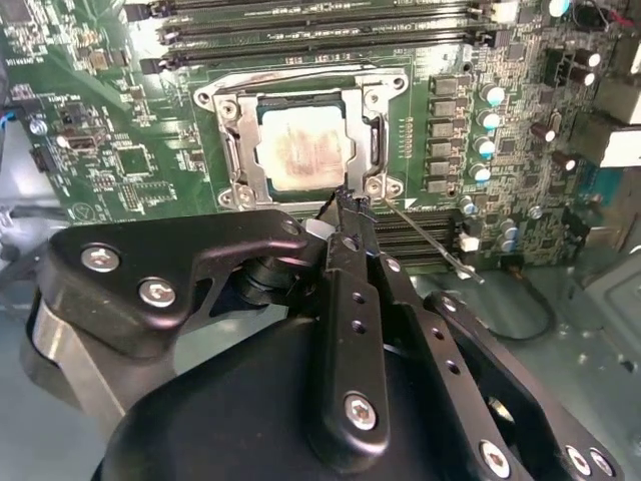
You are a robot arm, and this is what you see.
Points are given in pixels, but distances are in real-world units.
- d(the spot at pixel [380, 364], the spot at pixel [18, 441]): 191 millimetres
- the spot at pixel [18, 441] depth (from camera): 177 millimetres
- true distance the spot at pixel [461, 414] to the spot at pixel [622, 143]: 169 millimetres
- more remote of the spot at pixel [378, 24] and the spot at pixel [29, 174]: the spot at pixel [29, 174]
